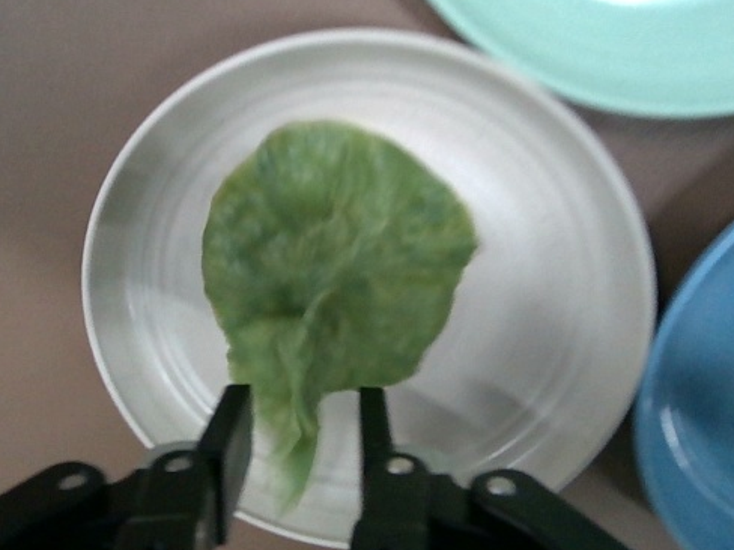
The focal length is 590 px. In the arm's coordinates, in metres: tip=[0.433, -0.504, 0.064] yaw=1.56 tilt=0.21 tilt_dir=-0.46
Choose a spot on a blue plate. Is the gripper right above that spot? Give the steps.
Blue plate: pixel (728, 392)
Spot straight below the gripper: (316, 384)
Gap right in the picture ≈ 0.147 m
Gap up in the picture ≈ -0.017 m
Picture right, in the arm's axes = (cos(yaw), sin(yaw)) = (cos(1.56), sin(1.56)) = (0.011, 1.000)
Picture up, in the arm's axes = (-sin(yaw), cos(yaw)) = (-1.000, 0.011)
Move = gap right · picture right + gap up · picture up = 0.147 · (0.011, 1.000) + (-0.017) · (-1.000, 0.011) = (0.019, 0.147) m
New position = tip + move = (0.433, -0.504) + (0.019, 0.147) = (0.452, -0.357) m
Distance to move = √(0.019² + 0.147²) = 0.148 m
Lined up (within 0.02 m)? 0.148 ≥ 0.02, so no
